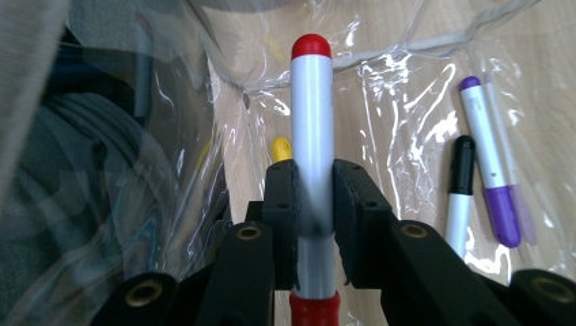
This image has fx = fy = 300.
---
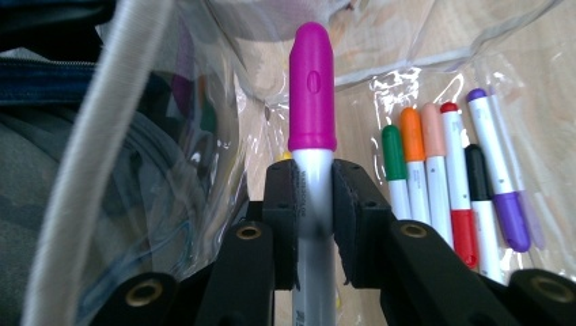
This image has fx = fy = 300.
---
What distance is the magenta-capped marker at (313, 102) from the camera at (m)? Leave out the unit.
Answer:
0.114
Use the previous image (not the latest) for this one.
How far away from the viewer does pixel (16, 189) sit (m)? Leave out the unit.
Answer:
0.216
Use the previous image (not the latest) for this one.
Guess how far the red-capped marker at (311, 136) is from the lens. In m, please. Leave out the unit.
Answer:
0.107
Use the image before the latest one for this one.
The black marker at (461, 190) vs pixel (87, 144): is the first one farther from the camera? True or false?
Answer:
false
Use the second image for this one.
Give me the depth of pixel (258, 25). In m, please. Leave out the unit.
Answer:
0.110
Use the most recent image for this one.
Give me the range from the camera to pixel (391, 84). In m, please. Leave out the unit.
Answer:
0.266
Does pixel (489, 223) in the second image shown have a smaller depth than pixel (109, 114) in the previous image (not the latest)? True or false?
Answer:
true
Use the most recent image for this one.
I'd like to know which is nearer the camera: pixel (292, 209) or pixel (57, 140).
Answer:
pixel (292, 209)
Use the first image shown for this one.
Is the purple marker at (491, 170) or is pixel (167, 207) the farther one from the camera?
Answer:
pixel (167, 207)
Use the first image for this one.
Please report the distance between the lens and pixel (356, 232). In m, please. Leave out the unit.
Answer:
0.077
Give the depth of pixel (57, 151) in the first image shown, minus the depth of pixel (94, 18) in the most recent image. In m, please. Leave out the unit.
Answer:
-0.064
